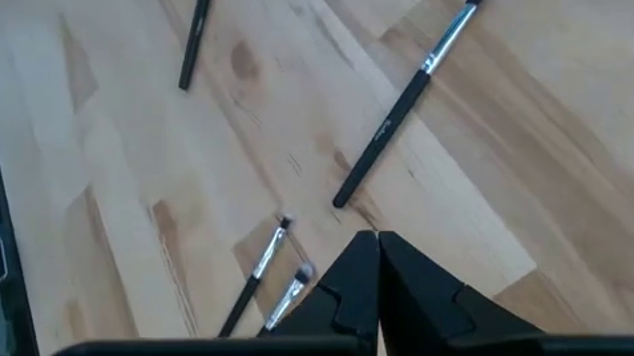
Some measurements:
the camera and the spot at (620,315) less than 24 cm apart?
Yes

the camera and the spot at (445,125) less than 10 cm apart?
No

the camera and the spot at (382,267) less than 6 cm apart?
No

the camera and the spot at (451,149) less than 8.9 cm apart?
No

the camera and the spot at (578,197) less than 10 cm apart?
No

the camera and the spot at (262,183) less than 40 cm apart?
Yes

